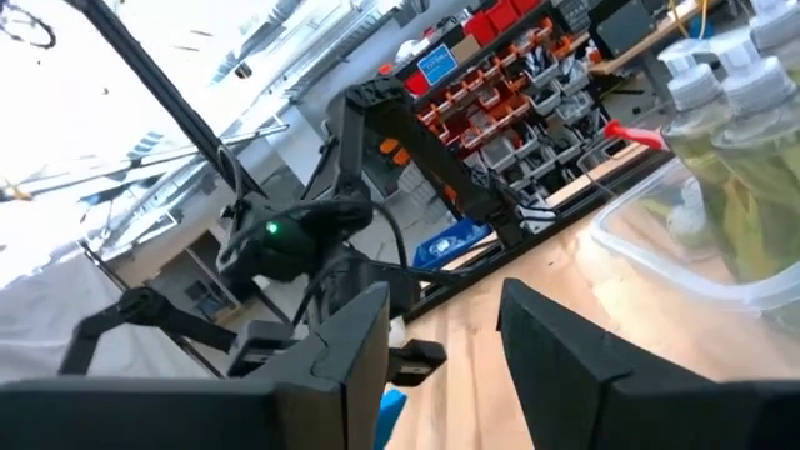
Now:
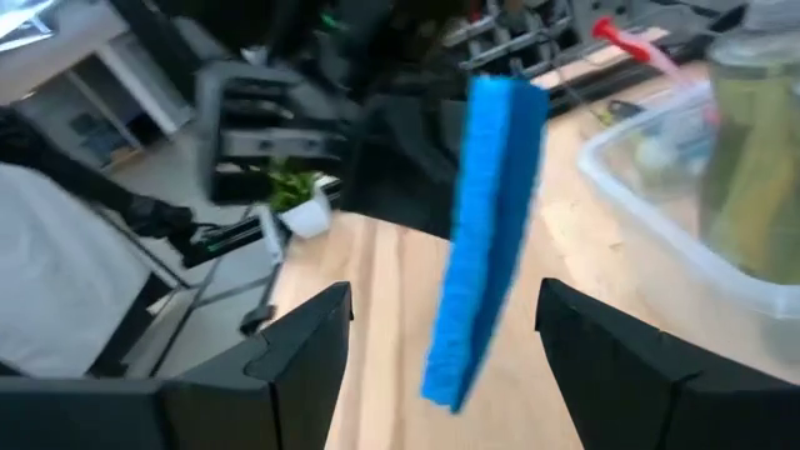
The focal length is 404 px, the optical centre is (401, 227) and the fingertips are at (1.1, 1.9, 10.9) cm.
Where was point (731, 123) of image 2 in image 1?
[702, 178]
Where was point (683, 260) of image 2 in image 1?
[682, 289]
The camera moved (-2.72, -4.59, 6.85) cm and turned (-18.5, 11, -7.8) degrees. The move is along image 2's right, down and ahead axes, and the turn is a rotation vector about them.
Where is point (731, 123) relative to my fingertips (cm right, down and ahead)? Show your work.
Same point in image 1: (702, 178)
Lens distortion: small
With the camera's turn undone = (702, 178) rotated by (18.5, -11, 7.8) degrees = (624, 86)
Shift in x = 624 − 731 = -107 px
Pixels from centre = 624 − 401 = 223 px
Depth = (focal length × move right − pixels from centre × move ahead) ÷ shift = (404 × (-2.72) − 223 × 6.85) ÷ (-107) = (-1098.88 − 1527.55) ÷ (-107) = -2626.43 ÷ (-107) = 24.5 cm
Right of the camera ≈ 20.3 cm
Down from the camera ≈ -6.4 cm
Offset = (right, down, depth) − fingertips = (20.3, -6.4, 24.5) − (1.1, 1.9, 10.9) = (19.2, -8.3, 13.6) cm
Between the fingers? no
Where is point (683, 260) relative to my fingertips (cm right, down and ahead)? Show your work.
Same point in image 1: (682, 289)
Lens distortion: small
With the camera's turn undone = (682, 289) rotated by (18.5, -11, 7.8) degrees = (576, 187)
Shift in x = 576 − 683 = -107 px
Pixels from centre = 576 − 401 = 175 px
Depth = (focal length × move right − pixels from centre × move ahead) ÷ shift = (404 × (-2.72) − 175 × 6.85) ÷ (-107) = (-1098.88 − 1198.75) ÷ (-107) = -2297.63 ÷ (-107) = 21.5 cm
Right of the camera ≈ 15.2 cm
Down from the camera ≈ 1.8 cm
Offset = (right, down, depth) − fingertips = (15.2, 1.8, 21.5) − (1.1, 1.9, 10.9) = (14.1, -0.1, 10.6) cm
Between the fingers? no
